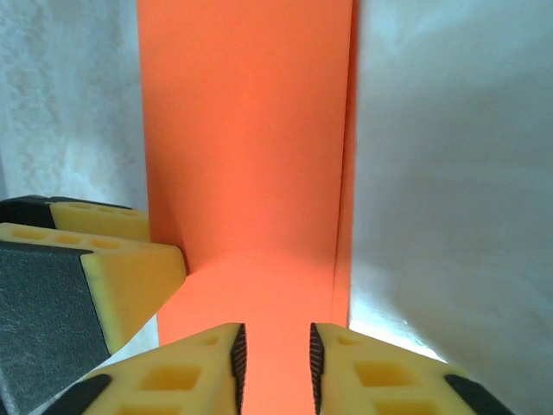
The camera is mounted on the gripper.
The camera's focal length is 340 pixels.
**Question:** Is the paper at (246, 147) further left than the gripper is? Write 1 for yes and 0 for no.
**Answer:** 1

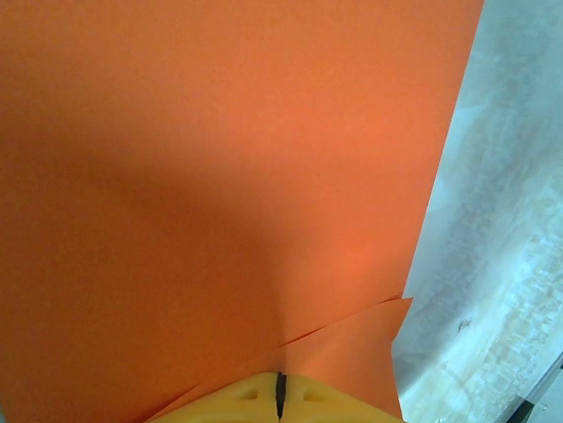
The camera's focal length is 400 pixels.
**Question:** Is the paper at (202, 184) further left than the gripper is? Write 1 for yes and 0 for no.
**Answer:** 1

